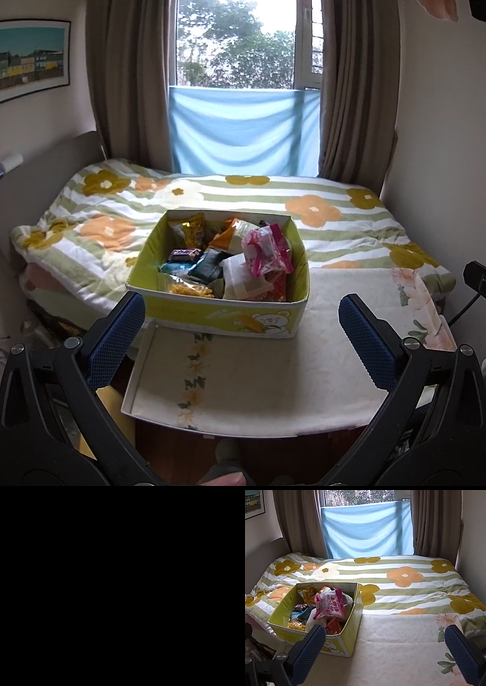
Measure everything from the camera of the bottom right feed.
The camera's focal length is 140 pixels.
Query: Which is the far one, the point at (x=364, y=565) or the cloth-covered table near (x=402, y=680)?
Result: The point at (x=364, y=565) lies farther out.
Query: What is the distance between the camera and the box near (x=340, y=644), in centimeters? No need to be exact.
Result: Roughly 36 cm.
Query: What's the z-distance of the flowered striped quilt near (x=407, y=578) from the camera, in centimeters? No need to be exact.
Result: Its depth is about 106 cm.
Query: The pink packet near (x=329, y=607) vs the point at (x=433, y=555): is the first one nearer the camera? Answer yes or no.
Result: yes
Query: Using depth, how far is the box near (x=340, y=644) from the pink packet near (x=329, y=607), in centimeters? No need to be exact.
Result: roughly 11 cm
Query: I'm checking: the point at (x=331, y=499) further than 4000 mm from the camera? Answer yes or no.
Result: no
